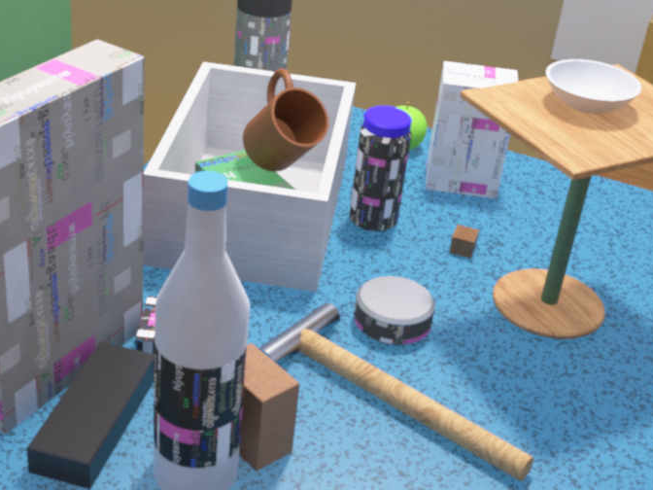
(1) Tell me which of the block seen at (91,415) and the surface at (355,309) sits nearer to the lens.
Solution: the block seen at (91,415)
(2) Range to the bottle seen at (200,352)? A rough figure will do. Don't use digits.
Solution: thirty-four inches
(3) Which would the camera see as farther away: the surface at (28,316) or the mug seen at (292,120)?
Solution: the mug seen at (292,120)
(4) the camera and the hammer seen at (392,390) more than 18 inches apart?
Solution: yes
(5) Could you estimate how far the surface at (29,157) is from the camera? A rough figure will do. Don't use digits.
Solution: thirty-five inches
(6) the camera and the surface at (259,126) less than 30 inches apart?
Solution: no
(7) Between the surface at (28,316) and the mug seen at (292,120), what's the distance? A rough figure will do. Don't use digits.
Solution: eighteen inches
